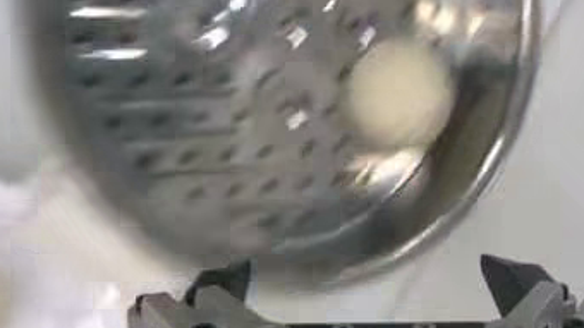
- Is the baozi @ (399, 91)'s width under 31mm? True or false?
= False
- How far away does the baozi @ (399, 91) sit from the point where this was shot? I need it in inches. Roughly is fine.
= 14
